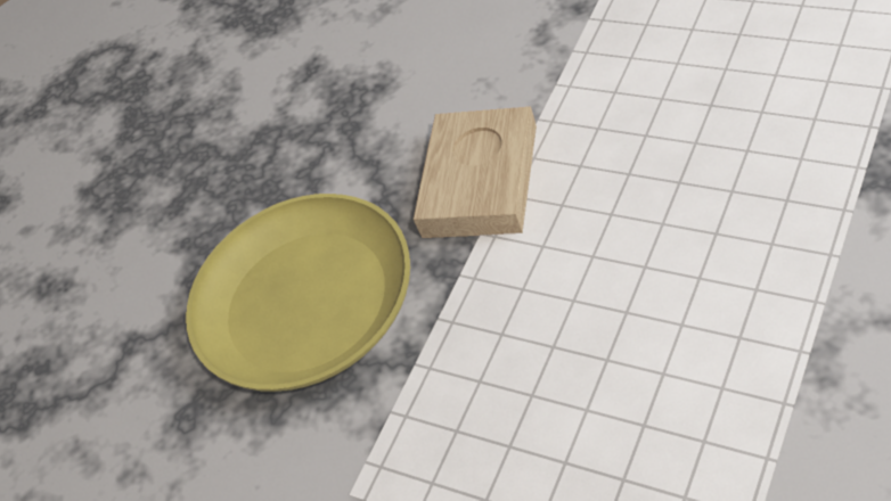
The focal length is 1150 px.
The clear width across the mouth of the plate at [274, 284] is 16 cm.
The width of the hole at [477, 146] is 4 cm.
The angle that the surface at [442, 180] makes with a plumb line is 90°.
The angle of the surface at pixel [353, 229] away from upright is 63°.
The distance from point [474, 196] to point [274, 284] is 16 cm.
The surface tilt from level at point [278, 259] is 0°.
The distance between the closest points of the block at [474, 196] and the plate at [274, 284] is 1 cm.
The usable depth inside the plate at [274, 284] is 2 cm.
